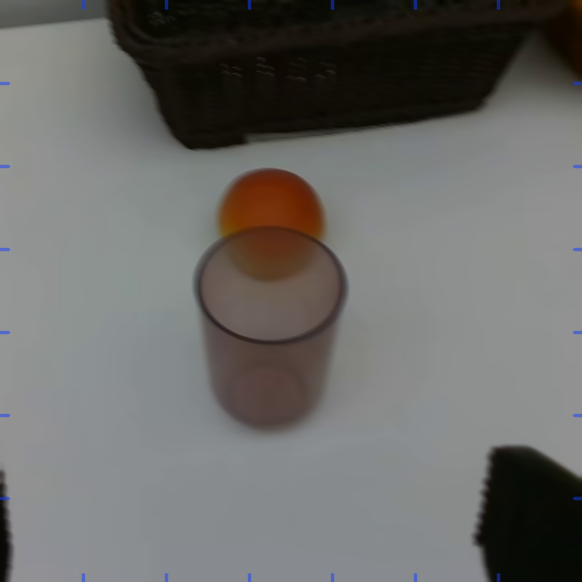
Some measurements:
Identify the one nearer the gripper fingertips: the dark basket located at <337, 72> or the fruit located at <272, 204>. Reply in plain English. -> Of the dark basket located at <337, 72> and the fruit located at <272, 204>, the manipulator's fingertips sit nearer to the fruit.
